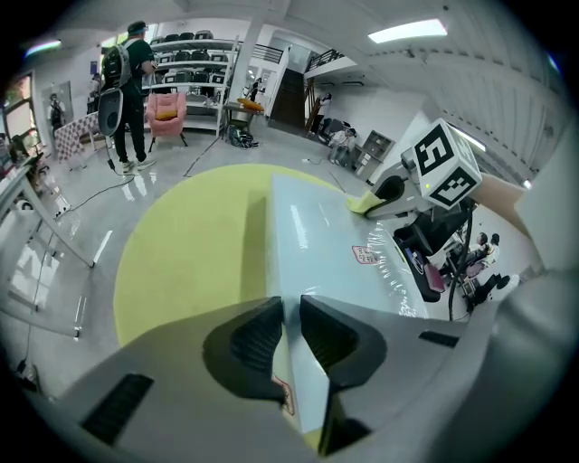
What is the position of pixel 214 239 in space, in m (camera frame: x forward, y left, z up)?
(0.175, 0.103, -0.012)

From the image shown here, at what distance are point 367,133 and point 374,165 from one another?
1147 millimetres

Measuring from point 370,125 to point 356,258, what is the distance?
4.741 metres

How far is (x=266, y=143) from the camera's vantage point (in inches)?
106.58

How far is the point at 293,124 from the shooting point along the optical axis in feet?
14.271

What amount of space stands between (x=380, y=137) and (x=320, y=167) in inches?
78.34

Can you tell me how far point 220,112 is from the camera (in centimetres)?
193.0

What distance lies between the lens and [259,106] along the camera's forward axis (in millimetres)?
2070

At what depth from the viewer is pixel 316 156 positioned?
3.194 m

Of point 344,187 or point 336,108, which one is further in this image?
point 336,108

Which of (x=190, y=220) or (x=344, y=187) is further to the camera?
(x=344, y=187)

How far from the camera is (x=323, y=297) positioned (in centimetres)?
11.1

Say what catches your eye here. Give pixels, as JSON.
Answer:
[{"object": "backpack", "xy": [113, 65]}]

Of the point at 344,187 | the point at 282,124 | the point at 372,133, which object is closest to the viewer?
the point at 344,187

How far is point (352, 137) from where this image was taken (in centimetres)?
315.2

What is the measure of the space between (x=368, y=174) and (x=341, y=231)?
3881 mm

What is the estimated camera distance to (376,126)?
2798 mm

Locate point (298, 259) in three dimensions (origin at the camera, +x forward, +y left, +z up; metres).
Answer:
(0.127, -0.008, -0.028)
